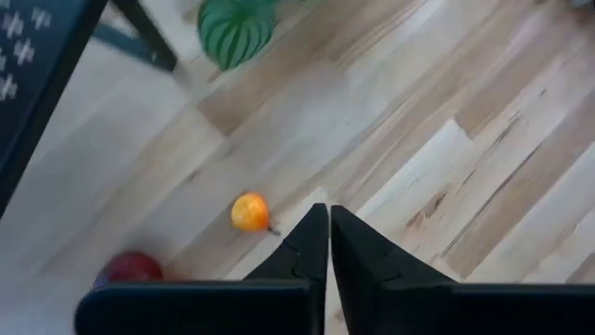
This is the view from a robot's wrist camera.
To grasp the small orange-yellow fruit @ (251, 218), the gripper must open about 3.0 centimeters.
The small orange-yellow fruit @ (251, 218) lies at roughly 25.0 centimeters from the camera.
The straight-line distance between the small orange-yellow fruit @ (251, 218) and the dark red fruit @ (133, 266) is 9.5 centimeters.
The dark red fruit @ (133, 266) appears at a camera distance of 22.7 centimeters.
